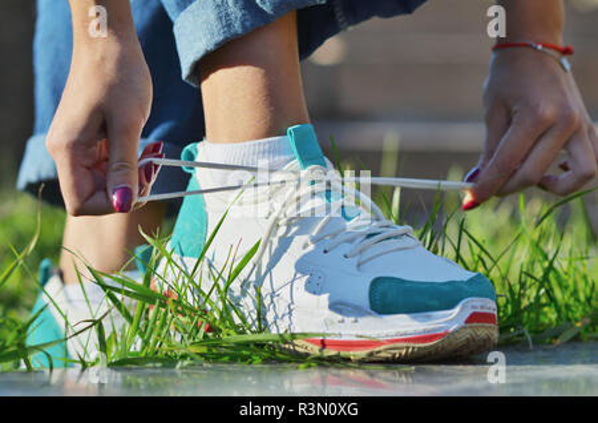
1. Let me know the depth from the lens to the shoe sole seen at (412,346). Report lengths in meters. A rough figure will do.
Its depth is about 0.83 m.
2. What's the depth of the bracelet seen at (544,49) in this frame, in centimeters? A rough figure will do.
It's about 104 cm away.
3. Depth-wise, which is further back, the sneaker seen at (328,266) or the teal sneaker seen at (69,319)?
The teal sneaker.
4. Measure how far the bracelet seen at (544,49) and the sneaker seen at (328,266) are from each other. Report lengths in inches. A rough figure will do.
Just about 12 in.
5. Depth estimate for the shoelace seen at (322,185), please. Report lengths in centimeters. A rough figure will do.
The shoelace seen at (322,185) sits about 91 cm away.
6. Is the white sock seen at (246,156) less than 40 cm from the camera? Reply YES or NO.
NO
